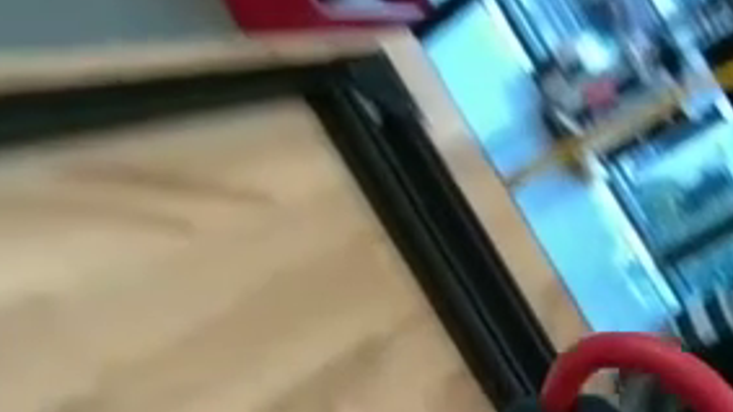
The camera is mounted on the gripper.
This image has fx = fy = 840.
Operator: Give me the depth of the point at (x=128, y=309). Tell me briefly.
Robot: Its depth is about 13.7 inches.
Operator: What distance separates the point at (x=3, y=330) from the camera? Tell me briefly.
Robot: Estimated at 12.1 inches.
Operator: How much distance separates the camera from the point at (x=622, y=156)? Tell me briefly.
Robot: The point at (x=622, y=156) sits about 123.6 inches away.
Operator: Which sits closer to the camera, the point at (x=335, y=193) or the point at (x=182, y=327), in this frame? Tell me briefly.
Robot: The point at (x=182, y=327) is closer to the camera.
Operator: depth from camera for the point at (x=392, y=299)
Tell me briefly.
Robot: Estimated at 18.9 inches.
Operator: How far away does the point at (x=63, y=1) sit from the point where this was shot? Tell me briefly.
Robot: It's 63.7 inches away.
